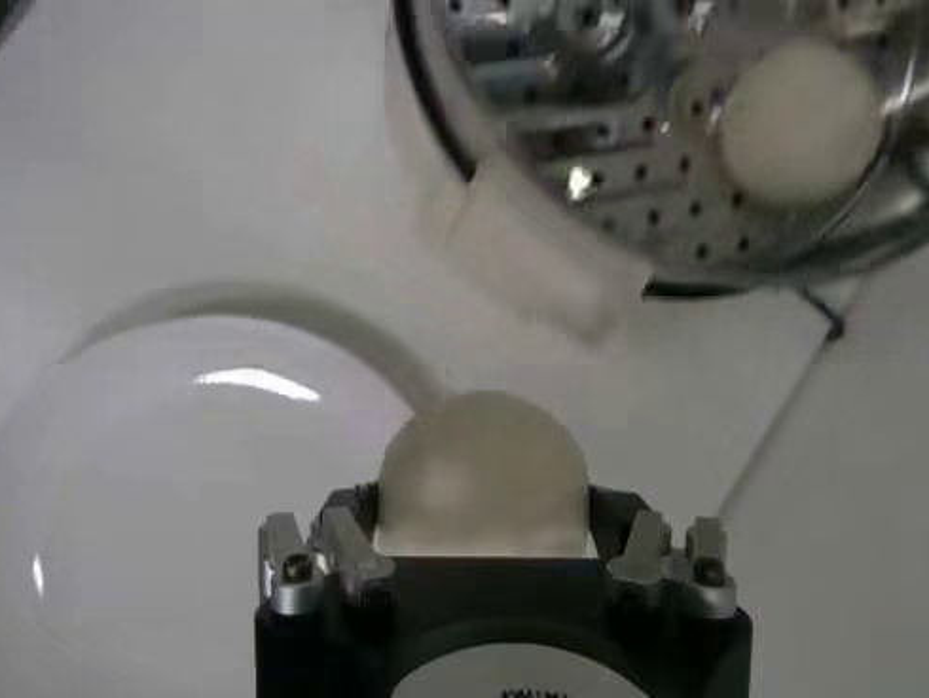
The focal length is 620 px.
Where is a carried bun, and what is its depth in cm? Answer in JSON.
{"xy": [486, 475], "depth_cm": 21.3}
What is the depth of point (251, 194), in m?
0.415
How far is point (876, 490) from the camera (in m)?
0.511
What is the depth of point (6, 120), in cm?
38.7
